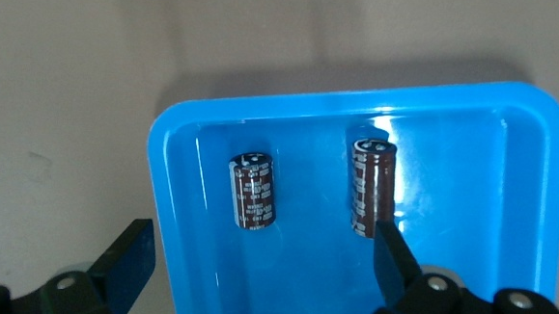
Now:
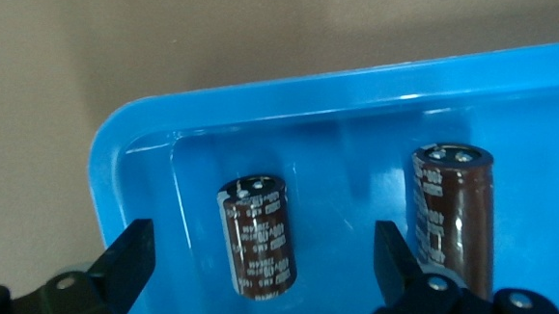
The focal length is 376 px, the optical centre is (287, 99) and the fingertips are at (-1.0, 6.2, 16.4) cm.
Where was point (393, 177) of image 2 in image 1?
[340, 158]
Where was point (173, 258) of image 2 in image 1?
[195, 203]
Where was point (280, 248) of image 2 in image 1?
[267, 197]
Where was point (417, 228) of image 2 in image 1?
[352, 190]
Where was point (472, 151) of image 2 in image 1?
[386, 144]
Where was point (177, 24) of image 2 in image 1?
[206, 52]
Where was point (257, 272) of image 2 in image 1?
[252, 211]
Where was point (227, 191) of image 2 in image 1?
[235, 161]
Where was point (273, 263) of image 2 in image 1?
[262, 207]
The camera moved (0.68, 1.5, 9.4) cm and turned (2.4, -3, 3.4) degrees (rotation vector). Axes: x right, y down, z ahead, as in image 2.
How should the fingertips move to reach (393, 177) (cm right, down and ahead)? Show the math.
Match in image 1: (340, 158)
Lens distortion: small
Corrected for the turn = (340, 158) rotated by (-2.4, 3, -3.4) degrees = (365, 171)
Disparity in x = 365 - 393 = -28 px
Pixels from centre = 365 - 287 = 78 px
Depth = (focal length × move right - pixels from centre × move ahead) / disparity = (376 × 0.68 - 78 × 9.4) / (-28) = (255.68 - 733.2) / (-28) = -477.52 / (-28) = 17.1 cm
Right of the camera = (x - centre x) × depth / focal length = (393 - 287) × 17.1 / 376 = 4.8 cm
Down from the camera = (y - centre y) × depth / focal length = (177 - 99) × 17.1 / 376 = 3.5 cm
From the fingertips = (right, down, depth) - fingertips = (4.8, 3.5, 17.1) - (-1.0, 6.2, 16.4) = (5.8, -2.7, 0.7) cm
Would closing now pinch that exact spot? no
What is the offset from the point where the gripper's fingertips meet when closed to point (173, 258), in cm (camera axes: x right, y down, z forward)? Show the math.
Match in image 1: (195, 203)
Lens distortion: small
Corrected for the turn = (195, 203) rotated by (-2.4, 3, -3.4) degrees = (221, 224)
Disparity in x = 221 - 173 = 48 px
Pixels from centre = 221 - 287 = -66 px
Depth = (focal length × move right - pixels from centre × move ahead) / disparity = (376 × 0.68 - (-66) × 9.4) / 48 = (255.68 - (-620.4)) / 48 = 876.08 / 48 = 18.3 cm
Right of the camera = (x - centre x) × depth / focal length = (173 - 287) × 18.3 / 376 = -5.5 cm
Down from the camera = (y - centre y) × depth / focal length = (258 - 99) × 18.3 / 376 = 7.7 cm
From the fingertips = (right, down, depth) - fingertips = (-5.5, 7.7, 18.3) - (-1.0, 6.2, 16.4) = (-4.5, 1.5, 1.9) cm
Would closing now pinch that exact spot? no
